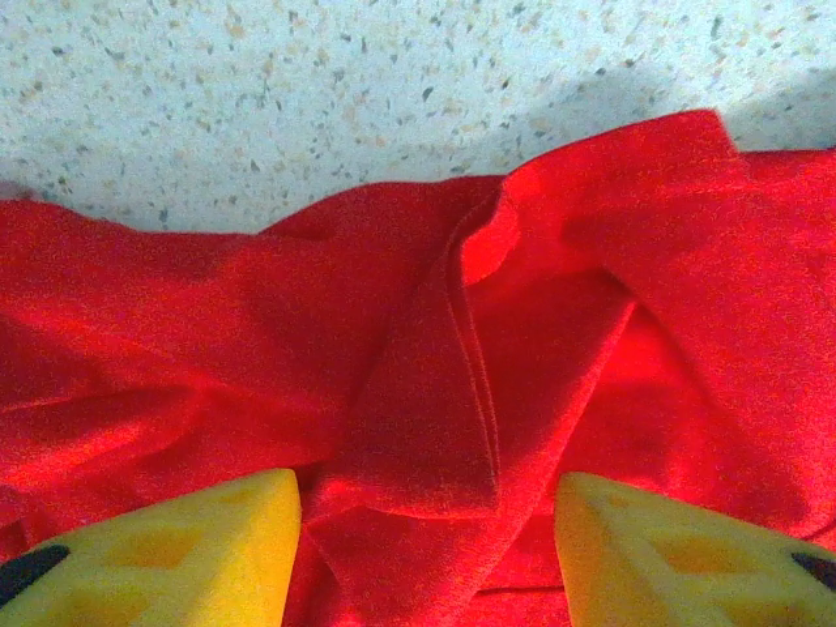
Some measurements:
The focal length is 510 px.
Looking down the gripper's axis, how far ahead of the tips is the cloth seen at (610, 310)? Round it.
0.06 m

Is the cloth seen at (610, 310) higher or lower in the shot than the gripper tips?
Higher

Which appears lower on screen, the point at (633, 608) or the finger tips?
The point at (633, 608)

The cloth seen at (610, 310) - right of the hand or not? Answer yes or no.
Yes

